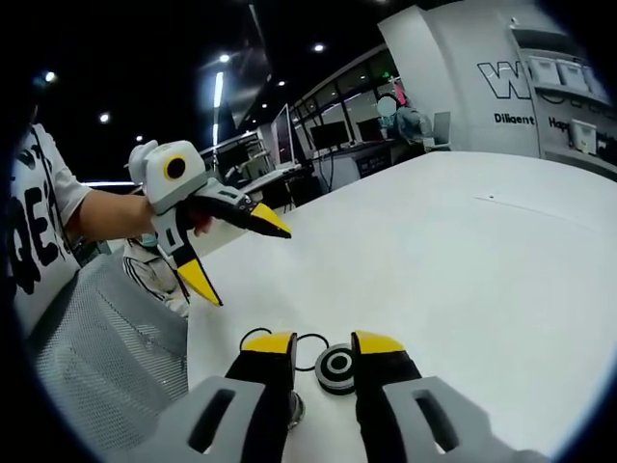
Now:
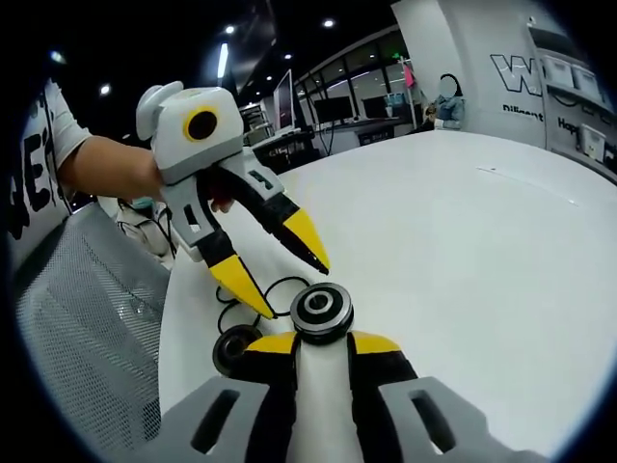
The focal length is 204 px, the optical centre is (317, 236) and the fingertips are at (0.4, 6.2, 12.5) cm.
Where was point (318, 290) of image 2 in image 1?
[338, 352]
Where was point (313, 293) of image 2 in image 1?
[334, 354]
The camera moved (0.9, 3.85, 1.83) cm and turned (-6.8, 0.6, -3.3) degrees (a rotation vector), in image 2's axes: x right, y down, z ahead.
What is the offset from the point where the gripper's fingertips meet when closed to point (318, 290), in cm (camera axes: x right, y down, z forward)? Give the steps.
Match in image 1: (338, 352)
Lens distortion: too large to triangulate
Estimated depth: about 13.7 cm
Right of the camera = (x - centre x) * depth / focal length = (318 - 317) * 13.7 / 204 = 0.1 cm
Down from the camera = (y - centre y) * depth / focal length = (290 - 236) * 13.7 / 204 = 3.6 cm
From the fingertips = (right, down, depth) - fingertips = (0.1, 3.6, 13.7) - (0.4, 6.2, 12.5) = (-0.3, -2.6, 1.2) cm
Is that point where the fingertips would close? no
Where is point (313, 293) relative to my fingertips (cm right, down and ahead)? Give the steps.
Match in image 1: (334, 354)
Lens distortion: too large to triangulate
Estimated depth: about 13.5 cm
Right of the camera = (x - centre x) * depth / focal length = (313 - 317) * 13.5 / 204 = -0.3 cm
Down from the camera = (y - centre y) * depth / focal length = (293 - 236) * 13.5 / 204 = 3.8 cm
From the fingertips = (right, down, depth) - fingertips = (-0.3, 3.8, 13.5) - (0.4, 6.2, 12.5) = (-0.7, -2.4, 1.0) cm
Is that point where the fingertips would close? no
